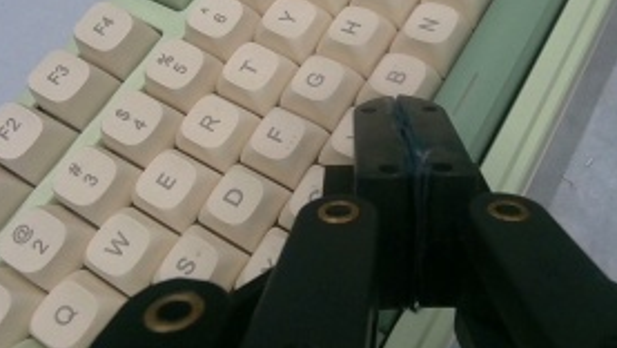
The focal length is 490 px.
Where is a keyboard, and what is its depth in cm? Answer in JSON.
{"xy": [295, 7], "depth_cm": 13.9}
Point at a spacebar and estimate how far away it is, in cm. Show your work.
Position in the image: (506, 41)
Opposite edges: (475, 29), (534, 60)
Size in the image = √((534 - 475)² + (60 - 29)²) = 67 px
Physical size ≈ 1.8 cm
Distance = focal length · physical size / size in the image = 490 · 1.8 / 67 = 13.2 cm
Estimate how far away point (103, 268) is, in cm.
11.4
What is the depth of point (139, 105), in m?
0.129
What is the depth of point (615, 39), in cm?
15.4
